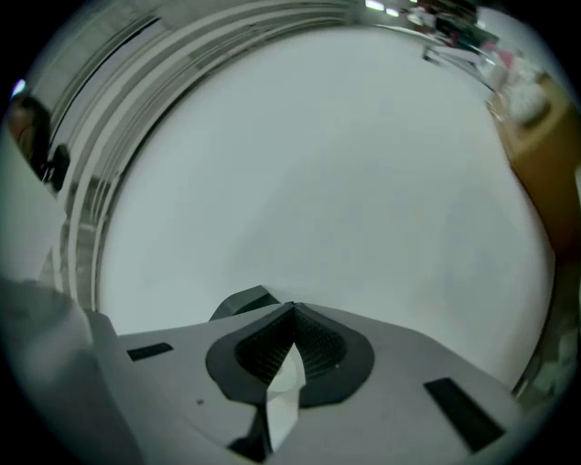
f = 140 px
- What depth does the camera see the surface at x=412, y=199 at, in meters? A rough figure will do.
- I'd estimate 0.18 meters.
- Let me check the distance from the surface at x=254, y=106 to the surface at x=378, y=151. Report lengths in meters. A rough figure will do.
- It comes to 0.38 meters.
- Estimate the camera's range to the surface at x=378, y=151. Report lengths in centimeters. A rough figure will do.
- 21 centimeters, roughly.
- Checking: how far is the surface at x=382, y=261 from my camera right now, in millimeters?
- Approximately 179 millimeters.
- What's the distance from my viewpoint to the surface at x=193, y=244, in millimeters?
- That's 276 millimeters.
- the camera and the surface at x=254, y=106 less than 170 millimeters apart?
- no
